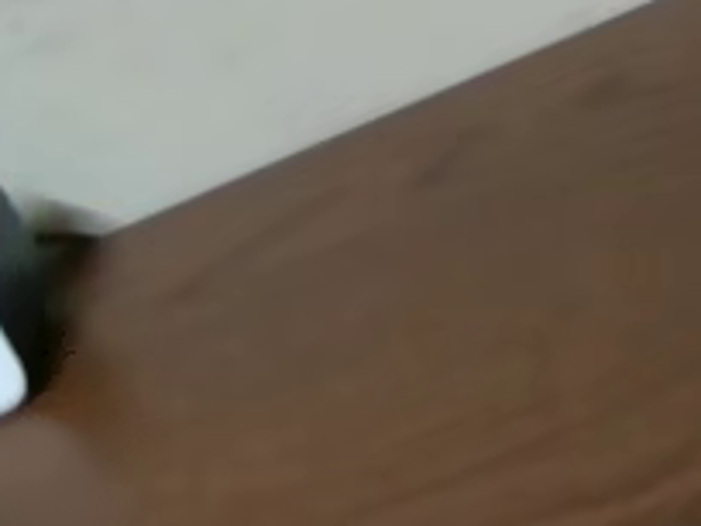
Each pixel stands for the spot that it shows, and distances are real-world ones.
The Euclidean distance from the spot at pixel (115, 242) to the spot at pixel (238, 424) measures 222 mm.
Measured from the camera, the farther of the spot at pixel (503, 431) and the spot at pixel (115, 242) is the spot at pixel (115, 242).
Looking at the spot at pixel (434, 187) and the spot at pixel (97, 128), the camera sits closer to the spot at pixel (434, 187).
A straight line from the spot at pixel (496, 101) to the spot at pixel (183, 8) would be 168 mm long.
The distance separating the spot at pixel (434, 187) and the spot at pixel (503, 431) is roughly 178 mm.
